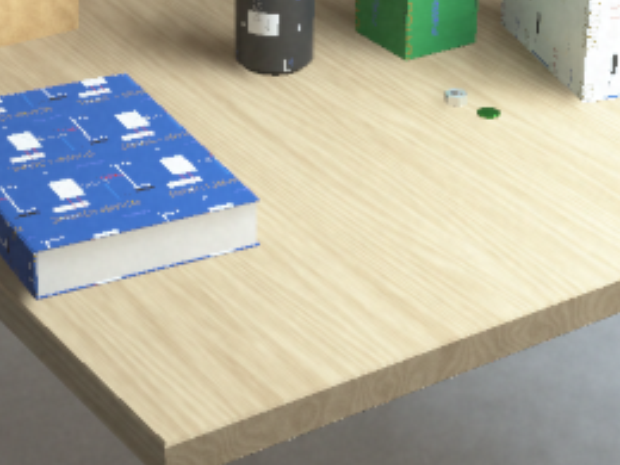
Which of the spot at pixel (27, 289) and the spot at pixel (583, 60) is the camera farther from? The spot at pixel (583, 60).
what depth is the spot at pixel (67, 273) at 1.25 meters.
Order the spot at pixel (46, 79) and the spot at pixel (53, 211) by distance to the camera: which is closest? The spot at pixel (53, 211).
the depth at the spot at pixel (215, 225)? 1.28 meters.
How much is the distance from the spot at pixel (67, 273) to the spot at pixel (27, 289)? 0.03 meters.
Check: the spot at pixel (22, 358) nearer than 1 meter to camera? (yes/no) No.
